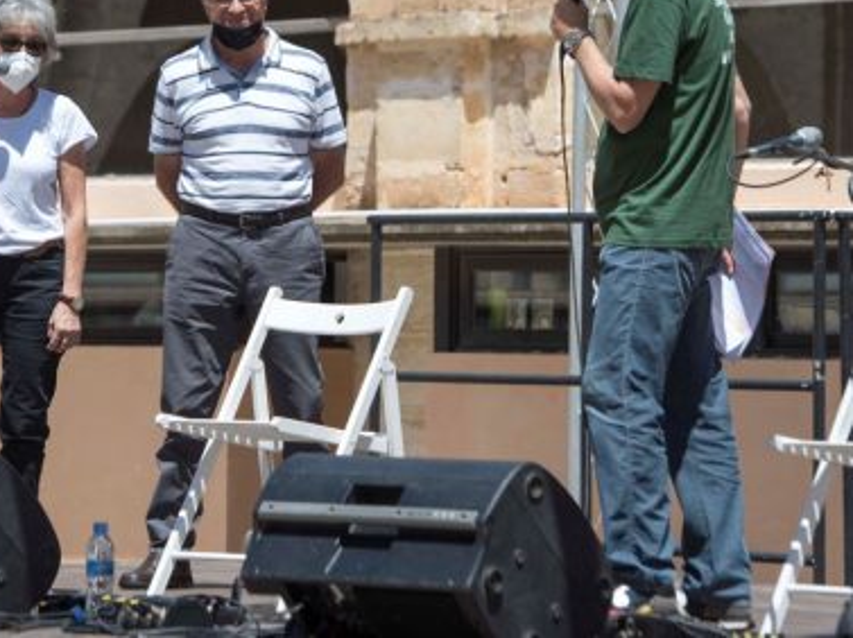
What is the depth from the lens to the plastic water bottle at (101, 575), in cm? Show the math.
Edges: (96, 521), (96, 616)
Physical size parallel to the image plane ≈ 26.9 cm
Size in the image = 616 - 521 = 95 px
Focal length ≈ 5920 px
Depth = focal length * physical size / size in the image = 5920 * 26.9 / 95 = 1676.3 cm
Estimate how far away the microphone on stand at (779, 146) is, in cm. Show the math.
Edges: (742, 153), (824, 138)
Physical size parallel to the image plane ≈ 20.2 cm
Size in the image = sqrt((824 - 742)^2 + (153 - 138)^2) = 83 px
Depth = focal length * physical size / size in the image = 5920 * 20.2 / 83 = 1440.8 cm
